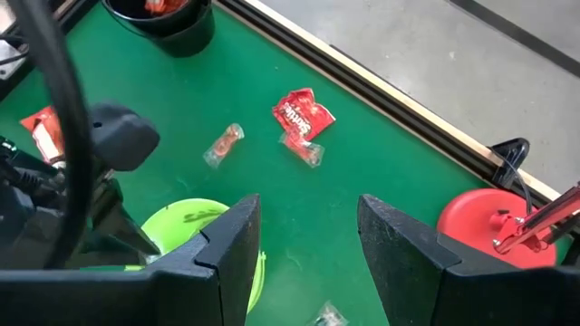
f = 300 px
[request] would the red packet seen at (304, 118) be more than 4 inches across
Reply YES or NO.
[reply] NO
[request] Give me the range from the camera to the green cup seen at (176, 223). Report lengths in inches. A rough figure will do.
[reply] 15 inches
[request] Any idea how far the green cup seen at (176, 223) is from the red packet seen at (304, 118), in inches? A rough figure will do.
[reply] 9 inches
